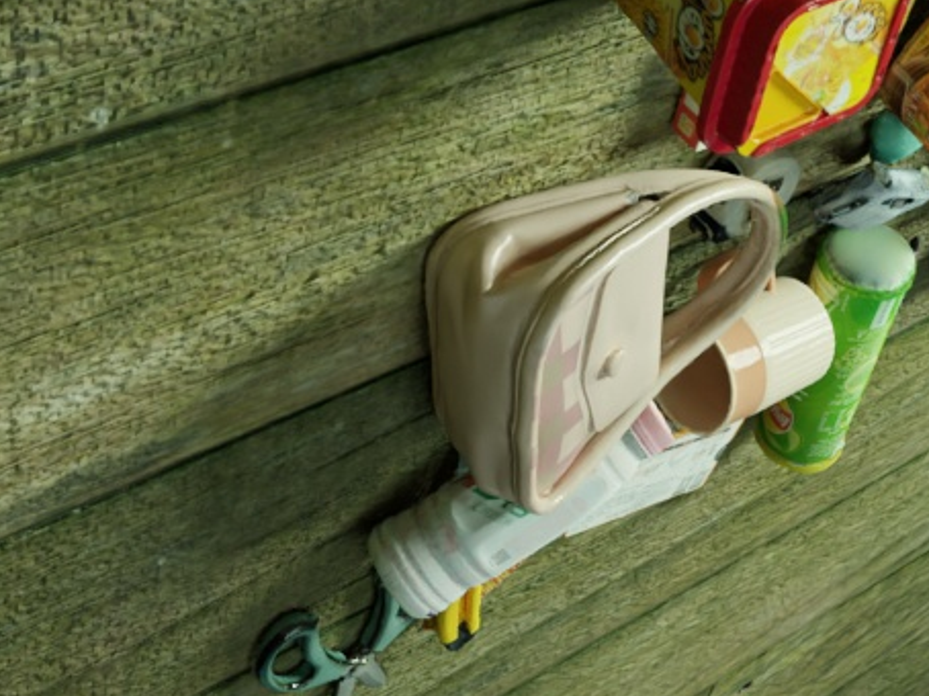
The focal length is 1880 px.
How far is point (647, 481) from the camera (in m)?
1.28
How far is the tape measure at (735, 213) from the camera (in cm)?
116.2
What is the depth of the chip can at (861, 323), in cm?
138.3
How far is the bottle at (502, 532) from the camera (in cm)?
117.5
